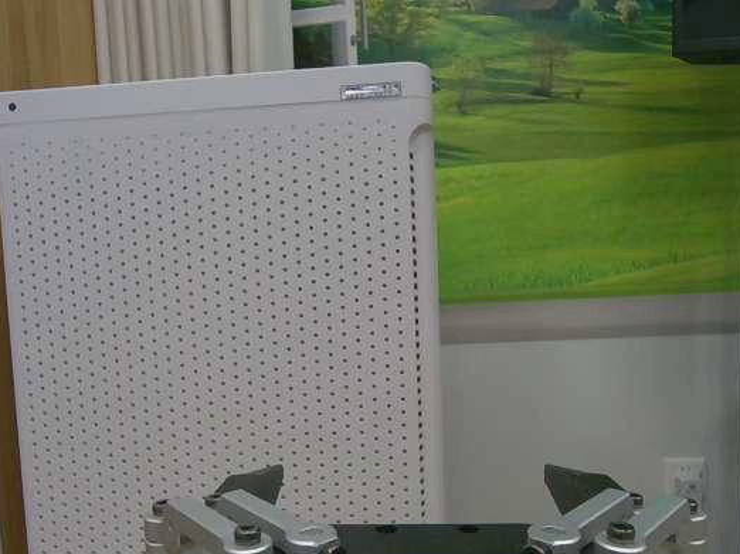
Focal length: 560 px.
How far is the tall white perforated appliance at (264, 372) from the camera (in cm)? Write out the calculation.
Actual size ~ 55.2 cm
Endpoints: (16, 391), (439, 360)
Size in the image = sqrt((439 - 16)**2 + (391 - 360)**2) = 424 px
Depth = focal length * actual size / size in the image = 560 * 55.2 / 424 = 72.9 cm
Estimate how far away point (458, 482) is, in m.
1.22
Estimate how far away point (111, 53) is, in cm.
105.8
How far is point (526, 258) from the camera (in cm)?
117.2
